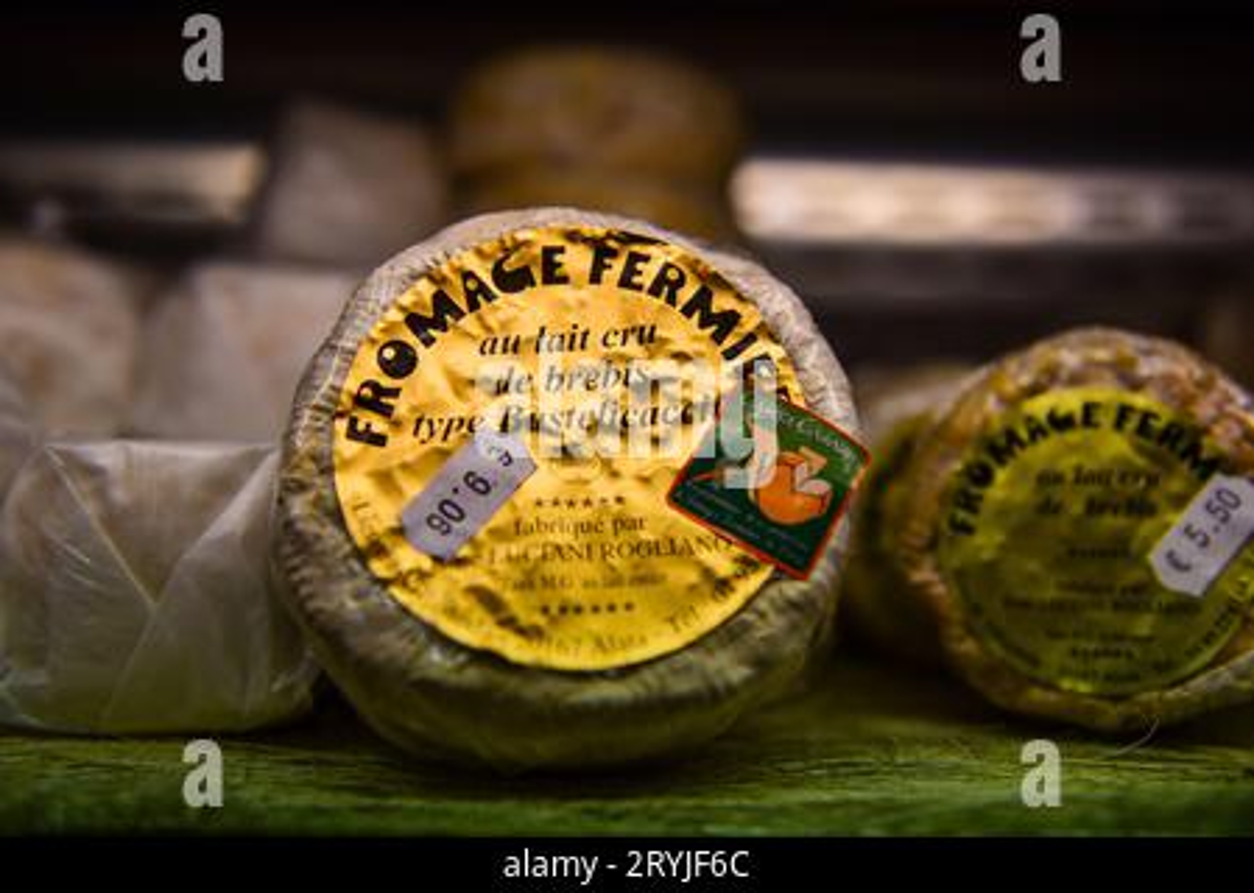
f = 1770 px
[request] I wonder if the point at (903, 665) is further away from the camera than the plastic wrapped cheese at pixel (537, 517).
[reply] yes
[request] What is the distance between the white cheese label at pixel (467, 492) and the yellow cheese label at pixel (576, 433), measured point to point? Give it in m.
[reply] approx. 0.023 metres
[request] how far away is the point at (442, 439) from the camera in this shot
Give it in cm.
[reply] approx. 31.8 centimetres
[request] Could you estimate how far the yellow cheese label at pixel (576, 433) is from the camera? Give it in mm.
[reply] approx. 321 millimetres
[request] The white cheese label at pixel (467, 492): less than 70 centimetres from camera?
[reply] yes
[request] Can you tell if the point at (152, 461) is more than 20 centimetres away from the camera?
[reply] yes
